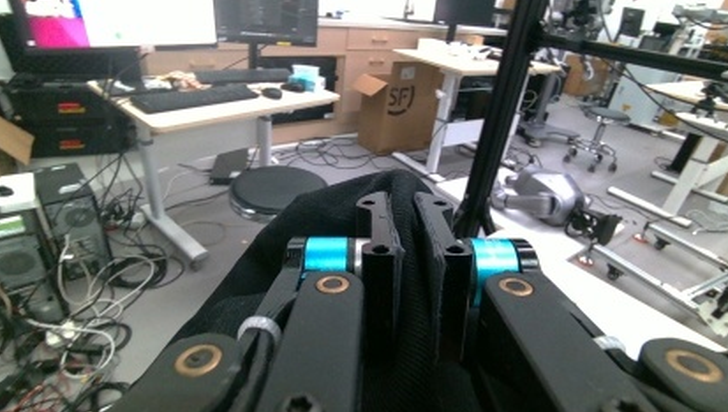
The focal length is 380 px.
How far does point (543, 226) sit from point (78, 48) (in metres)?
2.19

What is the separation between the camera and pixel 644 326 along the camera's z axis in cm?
64.9

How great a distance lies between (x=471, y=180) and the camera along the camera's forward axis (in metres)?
1.58

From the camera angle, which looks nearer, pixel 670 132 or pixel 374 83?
pixel 374 83

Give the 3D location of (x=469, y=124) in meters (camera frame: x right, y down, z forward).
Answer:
(0.694, -0.537, 2.506)

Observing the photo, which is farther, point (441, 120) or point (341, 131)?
point (341, 131)

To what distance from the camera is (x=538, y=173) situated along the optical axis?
84.93 inches

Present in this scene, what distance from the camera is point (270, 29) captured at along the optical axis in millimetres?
1751

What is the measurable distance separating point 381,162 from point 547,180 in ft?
3.57

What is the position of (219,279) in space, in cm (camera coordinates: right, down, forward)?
(-57.3, 29.1, 151.6)

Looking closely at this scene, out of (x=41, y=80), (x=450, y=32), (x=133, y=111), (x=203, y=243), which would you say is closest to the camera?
(x=133, y=111)

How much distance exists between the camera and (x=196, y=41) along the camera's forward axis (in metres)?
1.39

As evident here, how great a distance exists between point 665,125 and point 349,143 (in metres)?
3.71

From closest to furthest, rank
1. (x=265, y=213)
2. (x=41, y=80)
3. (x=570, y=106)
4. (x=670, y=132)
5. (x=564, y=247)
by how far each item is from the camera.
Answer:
(x=265, y=213)
(x=564, y=247)
(x=41, y=80)
(x=670, y=132)
(x=570, y=106)

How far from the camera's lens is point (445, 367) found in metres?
0.08

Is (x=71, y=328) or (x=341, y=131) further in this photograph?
(x=341, y=131)

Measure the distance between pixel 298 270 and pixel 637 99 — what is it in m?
5.28

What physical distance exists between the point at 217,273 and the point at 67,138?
1.49 m

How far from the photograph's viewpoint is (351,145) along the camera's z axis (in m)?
2.93

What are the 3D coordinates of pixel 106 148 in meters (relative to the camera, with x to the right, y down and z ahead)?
(-1.578, -0.351, 2.338)

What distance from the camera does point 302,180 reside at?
4.230 feet

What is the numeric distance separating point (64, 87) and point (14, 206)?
1.28 metres

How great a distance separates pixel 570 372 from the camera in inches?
2.00
